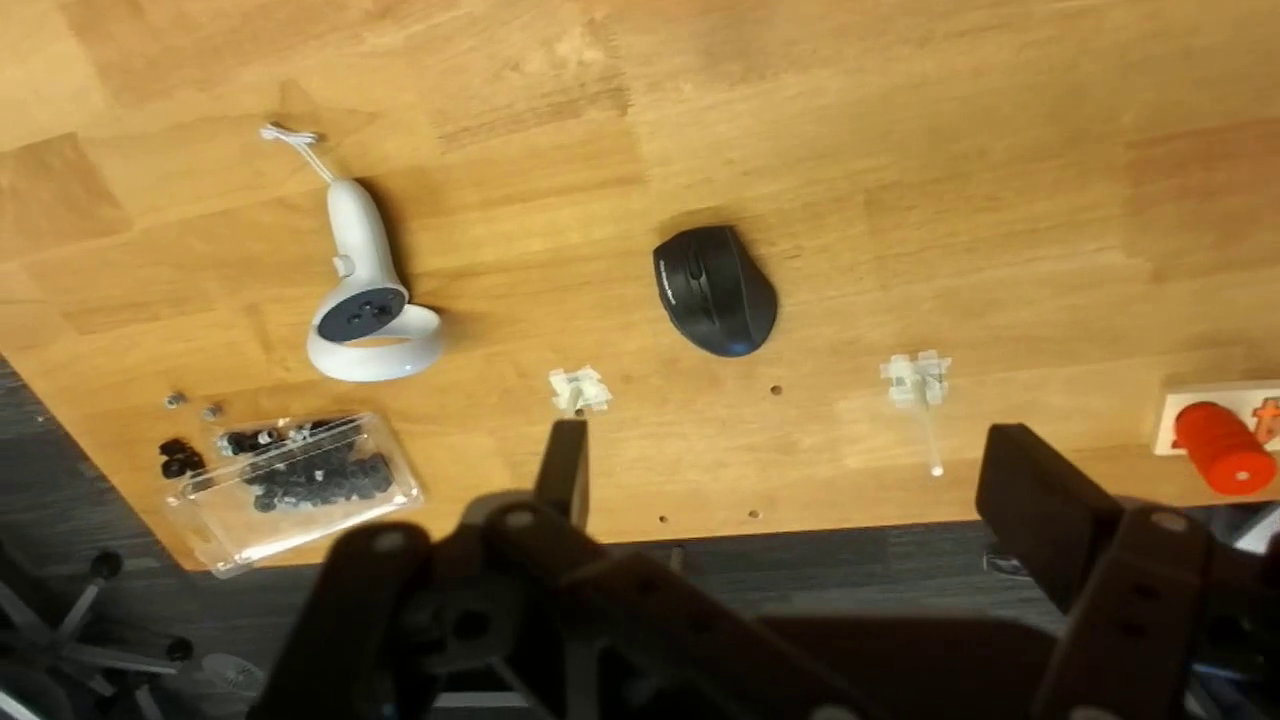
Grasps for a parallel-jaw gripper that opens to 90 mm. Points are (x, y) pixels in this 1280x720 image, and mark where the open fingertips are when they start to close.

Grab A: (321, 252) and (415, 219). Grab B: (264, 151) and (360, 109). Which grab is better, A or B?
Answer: A

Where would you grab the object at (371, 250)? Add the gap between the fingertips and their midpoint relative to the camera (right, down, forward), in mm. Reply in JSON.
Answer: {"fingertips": [[332, 243], [400, 231]], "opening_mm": 56, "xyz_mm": [-197, -90, 521]}

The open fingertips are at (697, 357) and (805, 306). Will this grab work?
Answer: No

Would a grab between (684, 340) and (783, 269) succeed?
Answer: Yes

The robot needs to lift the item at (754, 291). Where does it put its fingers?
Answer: [[658, 304], [787, 314]]

